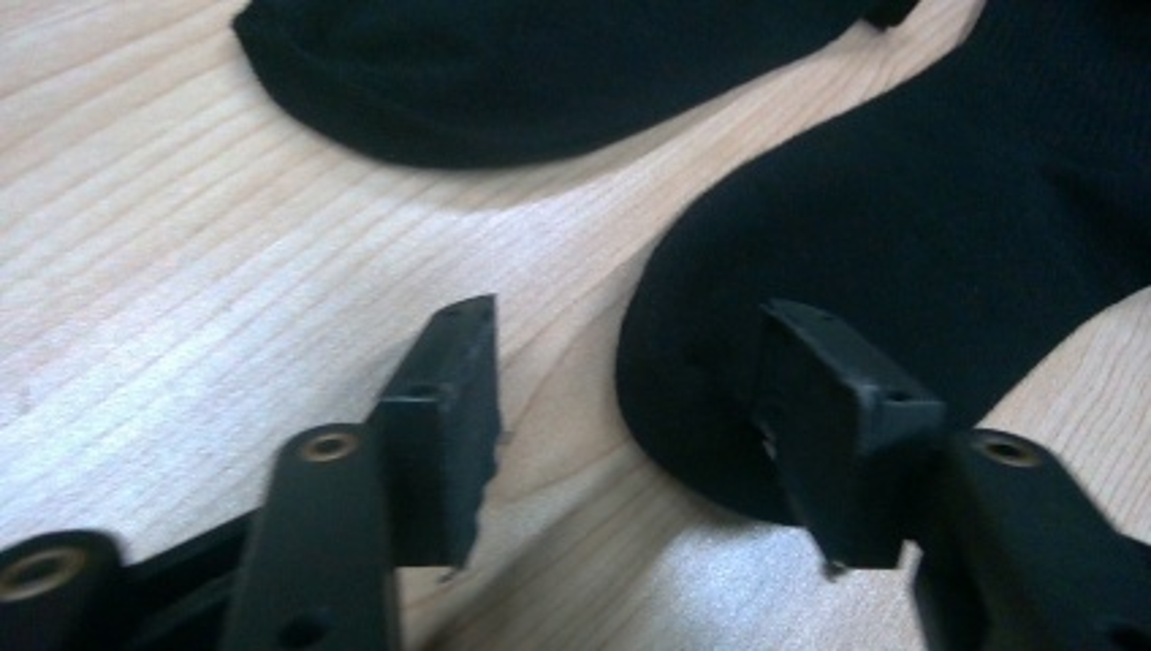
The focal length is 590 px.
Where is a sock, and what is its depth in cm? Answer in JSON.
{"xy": [946, 218], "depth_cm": 15.0}
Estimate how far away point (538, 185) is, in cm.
13.1
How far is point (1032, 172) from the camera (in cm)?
16.4
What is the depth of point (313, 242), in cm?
11.4
